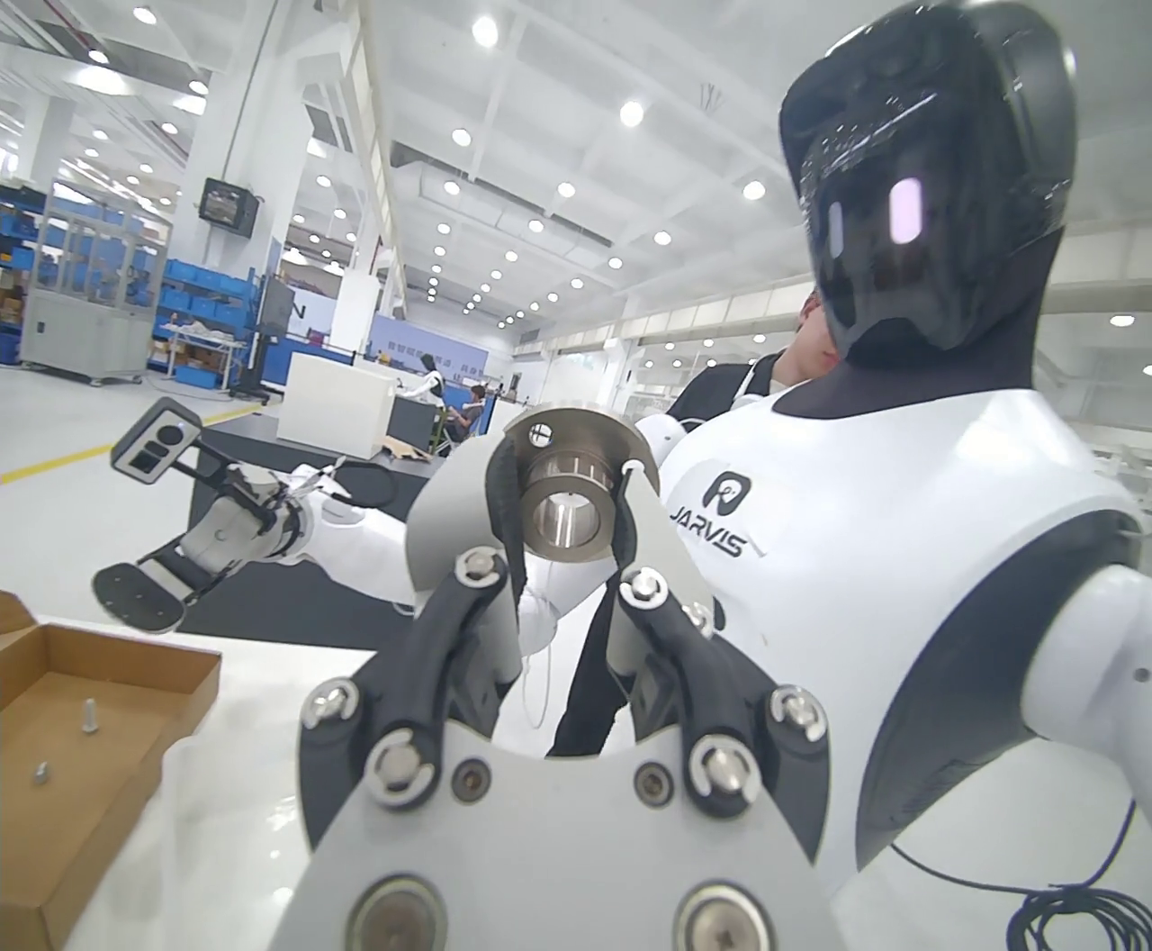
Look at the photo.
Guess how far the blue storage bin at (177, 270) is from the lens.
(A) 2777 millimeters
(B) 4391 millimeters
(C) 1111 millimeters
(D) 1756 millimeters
B

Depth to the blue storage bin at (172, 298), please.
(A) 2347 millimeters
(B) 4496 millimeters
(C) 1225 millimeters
B

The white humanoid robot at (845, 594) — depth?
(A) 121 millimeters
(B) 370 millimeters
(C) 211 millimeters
C

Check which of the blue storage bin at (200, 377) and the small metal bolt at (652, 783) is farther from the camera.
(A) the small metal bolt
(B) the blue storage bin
B

